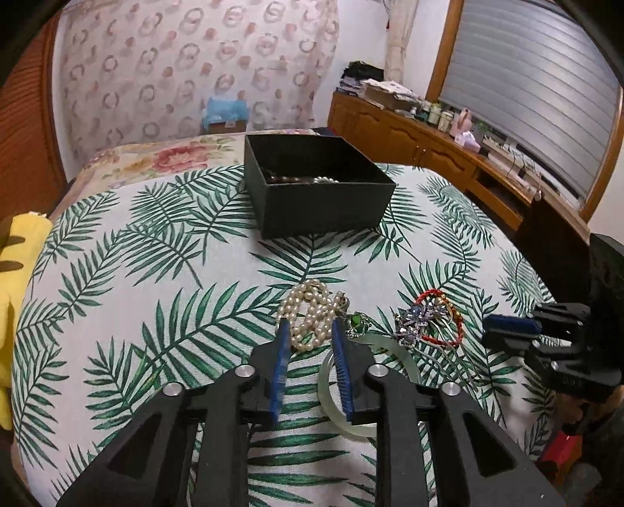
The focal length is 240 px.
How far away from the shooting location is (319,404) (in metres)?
0.13

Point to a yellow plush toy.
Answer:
(16,311)

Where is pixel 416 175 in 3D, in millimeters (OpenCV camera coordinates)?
(192, -165, 389)

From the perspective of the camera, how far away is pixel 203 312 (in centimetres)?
15.4

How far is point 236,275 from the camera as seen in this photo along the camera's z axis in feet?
0.59

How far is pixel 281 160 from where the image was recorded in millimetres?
275

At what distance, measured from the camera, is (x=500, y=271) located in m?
0.25

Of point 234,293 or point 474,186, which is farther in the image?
point 474,186

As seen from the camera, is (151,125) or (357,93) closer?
(151,125)

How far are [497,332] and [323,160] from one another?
0.28 metres

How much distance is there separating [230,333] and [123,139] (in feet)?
6.92

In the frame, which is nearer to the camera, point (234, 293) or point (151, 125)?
point (234, 293)

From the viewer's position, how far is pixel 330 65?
5.176 feet

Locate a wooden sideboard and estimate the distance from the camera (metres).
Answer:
(448, 156), 1.123 metres

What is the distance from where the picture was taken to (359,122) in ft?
5.49

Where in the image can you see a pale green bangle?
(330, 393)

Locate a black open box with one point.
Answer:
[318, 187]

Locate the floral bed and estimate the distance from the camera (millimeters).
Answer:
[164, 160], 862 millimeters

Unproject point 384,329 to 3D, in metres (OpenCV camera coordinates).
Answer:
(0.055, 0.048, 0.170)

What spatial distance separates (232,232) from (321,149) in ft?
0.54

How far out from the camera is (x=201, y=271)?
177 millimetres

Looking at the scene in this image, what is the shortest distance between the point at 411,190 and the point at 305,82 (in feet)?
6.41
